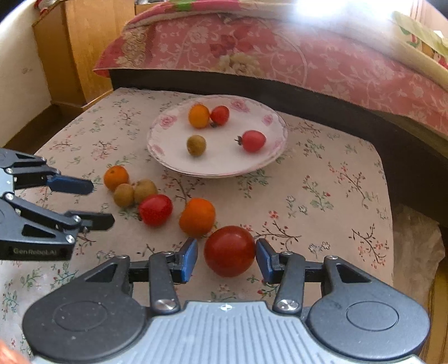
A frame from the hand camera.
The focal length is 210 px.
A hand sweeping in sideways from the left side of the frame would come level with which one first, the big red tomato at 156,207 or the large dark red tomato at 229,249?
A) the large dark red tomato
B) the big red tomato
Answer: B
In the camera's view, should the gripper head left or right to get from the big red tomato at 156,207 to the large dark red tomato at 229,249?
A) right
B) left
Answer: A
